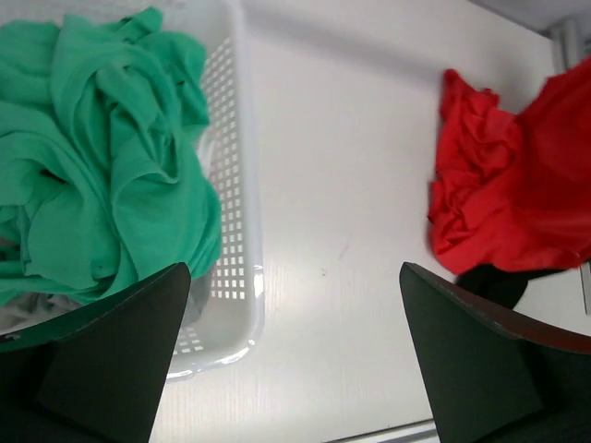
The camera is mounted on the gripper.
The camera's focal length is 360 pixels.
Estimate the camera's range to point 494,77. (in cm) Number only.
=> 66
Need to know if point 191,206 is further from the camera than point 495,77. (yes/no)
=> No.
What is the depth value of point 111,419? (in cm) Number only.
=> 9
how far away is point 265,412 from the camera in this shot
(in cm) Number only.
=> 40
